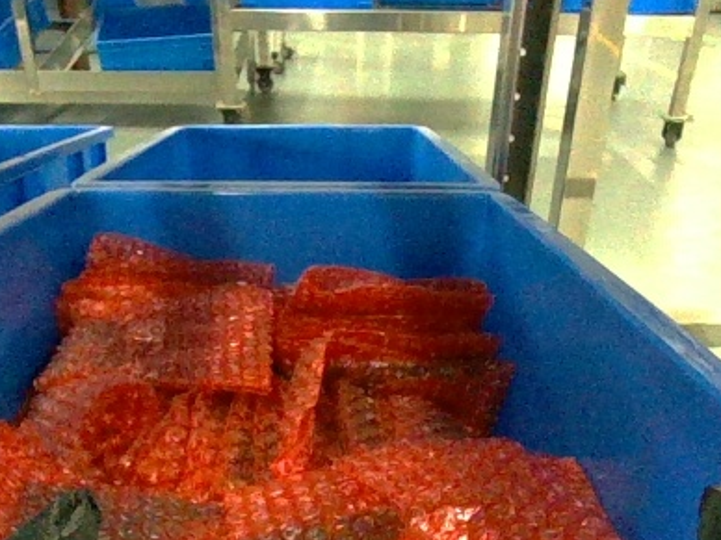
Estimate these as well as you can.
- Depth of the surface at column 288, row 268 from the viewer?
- Depth: 59.8 cm.
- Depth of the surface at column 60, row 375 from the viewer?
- Depth: 42.3 cm.
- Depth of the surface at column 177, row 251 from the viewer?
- Depth: 55.3 cm.
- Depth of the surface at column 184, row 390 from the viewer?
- Depth: 41.4 cm.
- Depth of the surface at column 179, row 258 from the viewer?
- Depth: 55.1 cm.
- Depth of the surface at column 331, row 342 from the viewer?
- Depth: 46.7 cm.
